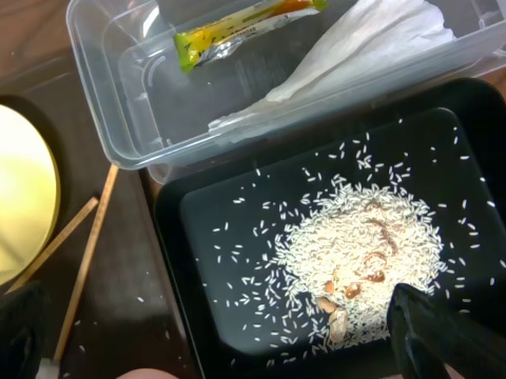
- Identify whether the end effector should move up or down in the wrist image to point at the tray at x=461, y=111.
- Up
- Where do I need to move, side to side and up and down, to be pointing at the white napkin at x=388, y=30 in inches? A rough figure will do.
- 6 inches to the right, then 3 inches up
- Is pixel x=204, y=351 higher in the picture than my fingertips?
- No
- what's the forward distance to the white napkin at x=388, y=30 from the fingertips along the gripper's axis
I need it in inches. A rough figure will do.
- About 9 inches
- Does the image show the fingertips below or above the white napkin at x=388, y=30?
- Below
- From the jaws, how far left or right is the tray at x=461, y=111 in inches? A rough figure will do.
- 8 inches to the right
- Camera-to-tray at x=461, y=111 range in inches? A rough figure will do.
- About 11 inches
